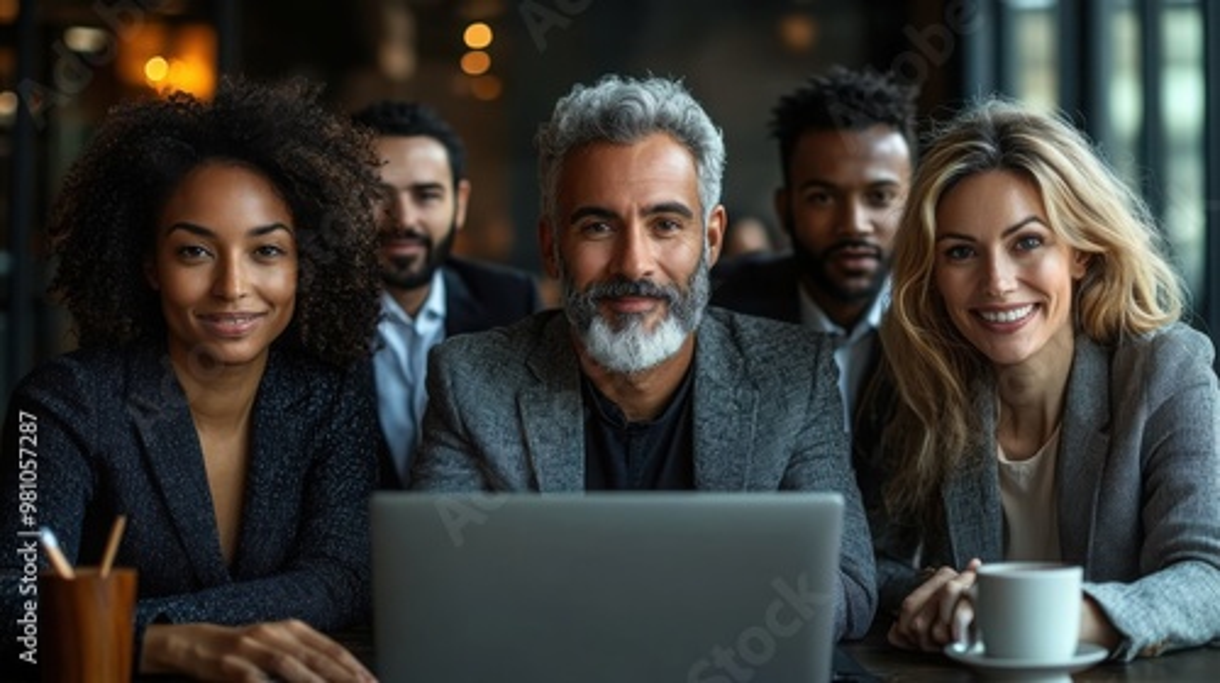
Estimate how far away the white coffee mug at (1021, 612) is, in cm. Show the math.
Edge pixels: (974, 612), (1081, 612)
Actual span: about 12.7 cm
Apparent span = 1081 - 974 = 107 px
Focal length: about 1710 px
Depth = focal length * actual span / apparent span = 1710 * 12.7 / 107 = 203.0 cm
